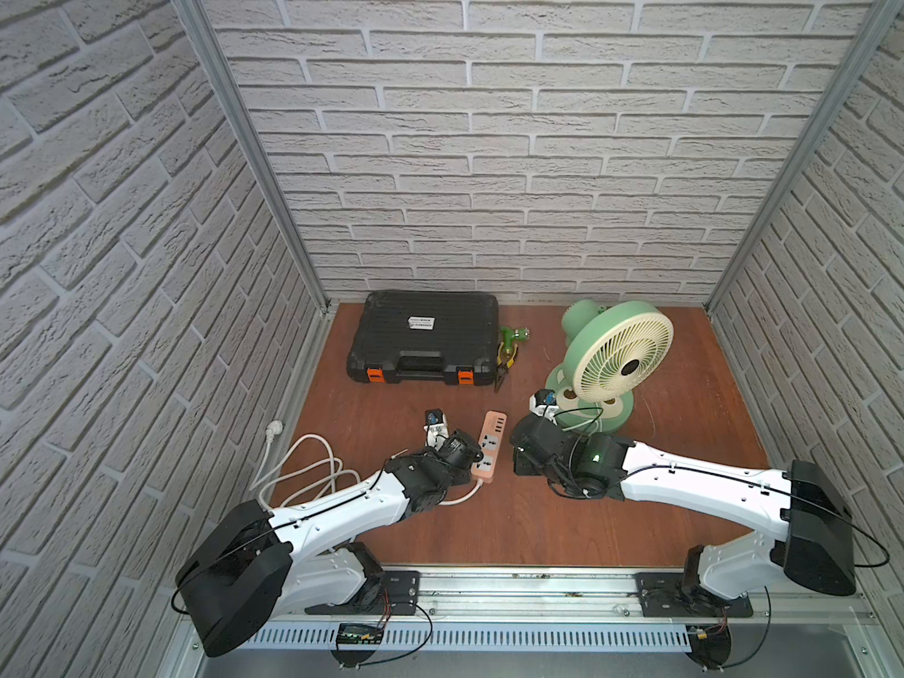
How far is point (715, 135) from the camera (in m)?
0.880
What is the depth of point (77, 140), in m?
0.520
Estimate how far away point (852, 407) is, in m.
0.773
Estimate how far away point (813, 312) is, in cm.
87.0
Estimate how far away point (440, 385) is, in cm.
103.8
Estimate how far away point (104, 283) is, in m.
0.561
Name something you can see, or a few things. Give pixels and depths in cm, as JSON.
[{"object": "green hose nozzle", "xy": [521, 335], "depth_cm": 111.5}, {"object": "yellow black pliers", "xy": [503, 366], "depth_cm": 107.0}, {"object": "black tool case", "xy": [412, 337], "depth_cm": 105.5}]
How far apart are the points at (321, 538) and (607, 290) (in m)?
0.992
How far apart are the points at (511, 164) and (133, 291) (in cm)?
73.9
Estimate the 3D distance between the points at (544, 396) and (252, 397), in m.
0.671
